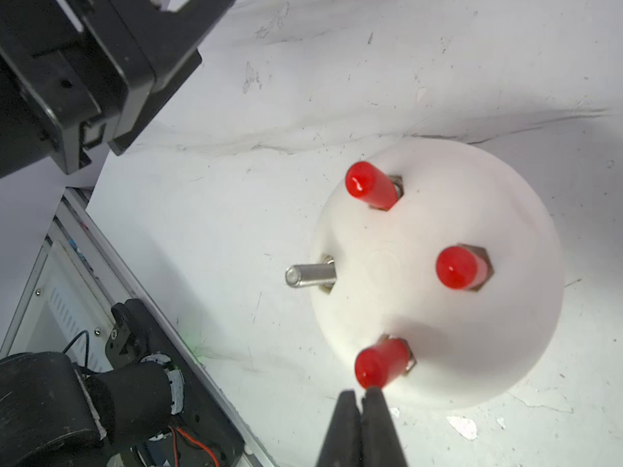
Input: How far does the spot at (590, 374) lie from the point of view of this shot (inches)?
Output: 6.9 inches
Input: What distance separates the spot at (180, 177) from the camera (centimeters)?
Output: 38.6 centimeters
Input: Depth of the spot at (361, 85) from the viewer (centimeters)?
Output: 26.7 centimeters
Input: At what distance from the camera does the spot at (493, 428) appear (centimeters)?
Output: 20.1 centimeters
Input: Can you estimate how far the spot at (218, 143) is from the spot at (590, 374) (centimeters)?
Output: 34.3 centimeters
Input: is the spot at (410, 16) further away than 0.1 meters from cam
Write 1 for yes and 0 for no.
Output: 1
